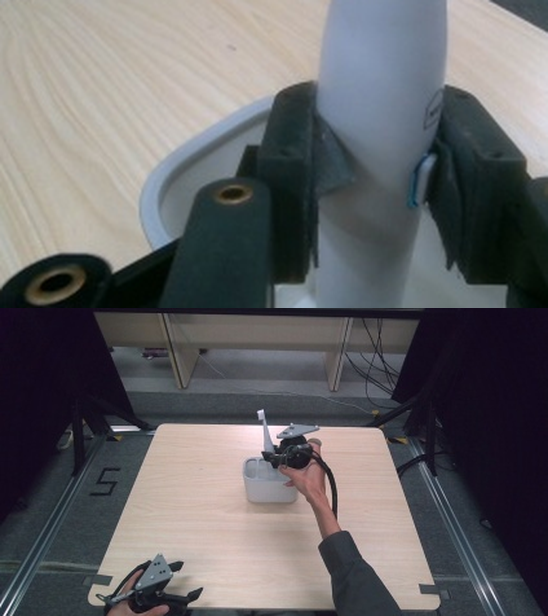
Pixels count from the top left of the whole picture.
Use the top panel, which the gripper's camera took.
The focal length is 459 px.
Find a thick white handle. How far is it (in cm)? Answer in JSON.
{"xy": [384, 47], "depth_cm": 7.9}
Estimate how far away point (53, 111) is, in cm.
31.5
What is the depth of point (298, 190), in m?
0.074
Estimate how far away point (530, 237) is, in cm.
6.7
